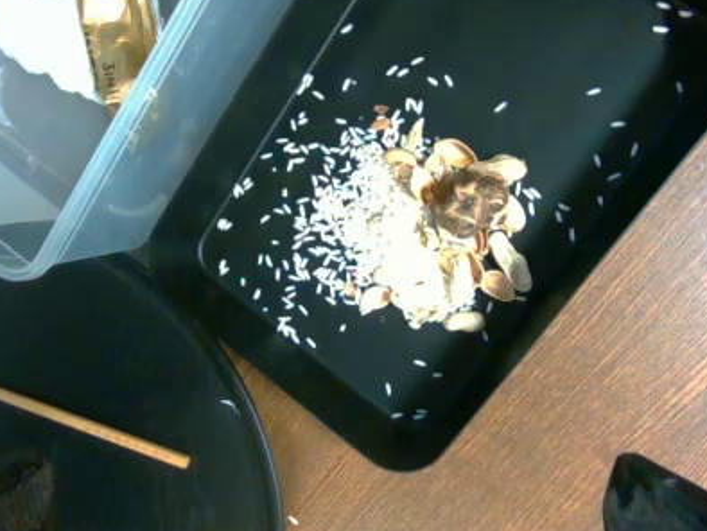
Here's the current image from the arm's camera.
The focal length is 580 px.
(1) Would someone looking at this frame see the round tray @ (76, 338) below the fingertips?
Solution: No.
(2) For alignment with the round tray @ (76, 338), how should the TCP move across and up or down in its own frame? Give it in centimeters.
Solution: Shift 16.2 centimeters left and 12.6 centimeters down.
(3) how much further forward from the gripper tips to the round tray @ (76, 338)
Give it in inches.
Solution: I'd say 9.8 inches.
